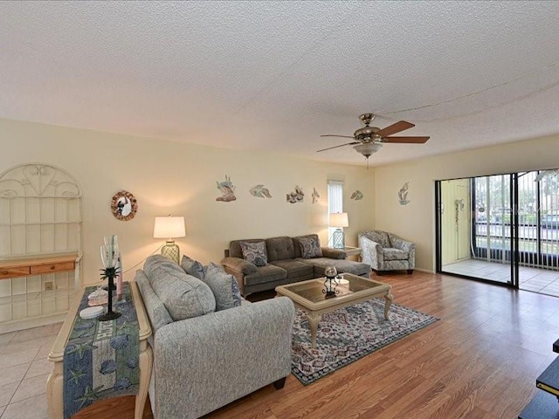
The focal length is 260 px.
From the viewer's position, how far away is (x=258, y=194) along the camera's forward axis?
493cm

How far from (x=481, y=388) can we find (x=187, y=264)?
2683 millimetres

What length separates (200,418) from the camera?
5.83ft

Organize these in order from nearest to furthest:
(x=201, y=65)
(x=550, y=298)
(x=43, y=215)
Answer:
1. (x=201, y=65)
2. (x=43, y=215)
3. (x=550, y=298)

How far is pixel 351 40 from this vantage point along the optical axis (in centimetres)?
168

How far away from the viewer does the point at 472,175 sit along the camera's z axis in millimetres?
4875

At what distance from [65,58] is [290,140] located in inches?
110

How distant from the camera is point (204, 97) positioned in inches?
98.7

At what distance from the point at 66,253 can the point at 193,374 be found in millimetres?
2887

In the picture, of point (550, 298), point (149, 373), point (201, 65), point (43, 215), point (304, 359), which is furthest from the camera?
point (550, 298)

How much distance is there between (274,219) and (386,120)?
8.92ft

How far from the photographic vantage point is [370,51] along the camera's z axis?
1802mm

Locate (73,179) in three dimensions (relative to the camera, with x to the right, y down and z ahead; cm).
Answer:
(-269, -39, 339)

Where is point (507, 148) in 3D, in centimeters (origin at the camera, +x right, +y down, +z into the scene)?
(390, -104, 444)

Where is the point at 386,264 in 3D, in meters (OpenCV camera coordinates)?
(2.19, 1.13, 5.32)

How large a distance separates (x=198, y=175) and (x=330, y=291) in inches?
110

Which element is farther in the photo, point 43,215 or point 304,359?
point 43,215

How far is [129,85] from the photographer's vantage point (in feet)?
7.47

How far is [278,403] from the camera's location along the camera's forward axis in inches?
74.5

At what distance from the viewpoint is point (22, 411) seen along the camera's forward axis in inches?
71.8

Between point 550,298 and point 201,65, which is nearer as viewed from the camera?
point 201,65

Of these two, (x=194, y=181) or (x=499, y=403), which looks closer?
(x=499, y=403)

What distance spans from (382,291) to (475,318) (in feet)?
4.24
